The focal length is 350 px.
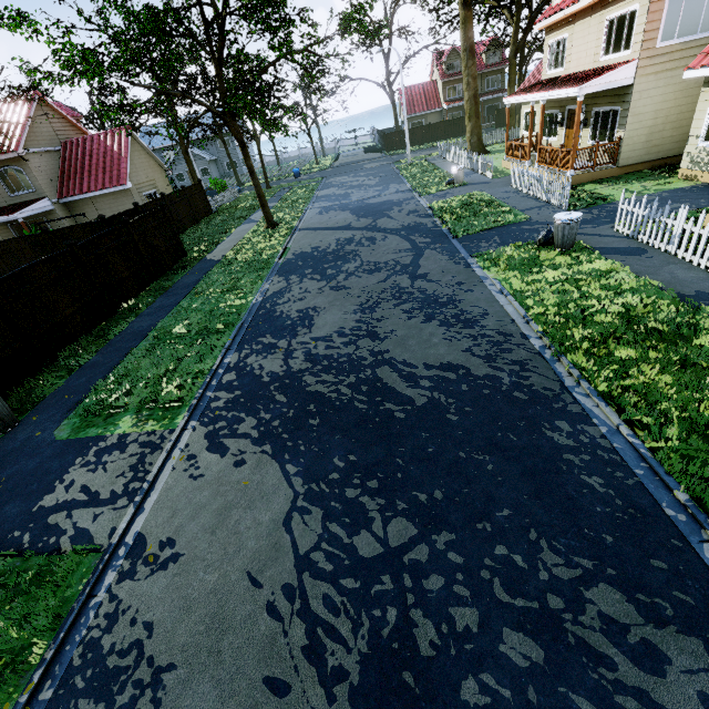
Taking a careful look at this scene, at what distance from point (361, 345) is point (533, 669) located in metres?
5.85

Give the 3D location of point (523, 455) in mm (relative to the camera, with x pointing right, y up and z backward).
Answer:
(2288, -1373, -4801)

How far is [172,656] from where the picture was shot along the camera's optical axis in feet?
11.9

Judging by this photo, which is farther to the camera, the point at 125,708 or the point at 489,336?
the point at 489,336

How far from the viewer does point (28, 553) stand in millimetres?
4855

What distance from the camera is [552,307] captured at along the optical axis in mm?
7652

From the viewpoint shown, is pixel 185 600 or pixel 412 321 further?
pixel 412 321

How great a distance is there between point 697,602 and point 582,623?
1.05m

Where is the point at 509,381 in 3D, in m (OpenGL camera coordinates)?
(2.64, -0.46, -6.07)

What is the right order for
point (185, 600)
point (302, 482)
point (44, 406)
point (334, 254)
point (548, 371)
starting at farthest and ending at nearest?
1. point (334, 254)
2. point (44, 406)
3. point (548, 371)
4. point (302, 482)
5. point (185, 600)

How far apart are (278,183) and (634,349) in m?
41.5

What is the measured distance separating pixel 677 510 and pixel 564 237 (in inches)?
303

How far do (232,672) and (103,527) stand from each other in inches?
119

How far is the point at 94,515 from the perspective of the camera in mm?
5297

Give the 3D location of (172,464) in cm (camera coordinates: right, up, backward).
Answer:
(-306, -185, -596)

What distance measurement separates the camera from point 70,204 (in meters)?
25.2

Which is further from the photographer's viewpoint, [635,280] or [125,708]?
[635,280]

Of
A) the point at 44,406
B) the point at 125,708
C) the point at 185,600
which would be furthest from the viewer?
the point at 44,406

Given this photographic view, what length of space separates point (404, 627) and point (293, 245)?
15.4 m

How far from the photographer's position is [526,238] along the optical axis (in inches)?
441

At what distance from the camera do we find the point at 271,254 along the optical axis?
15711 millimetres

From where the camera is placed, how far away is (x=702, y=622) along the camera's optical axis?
10.2 ft

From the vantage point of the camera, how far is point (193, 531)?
4789mm
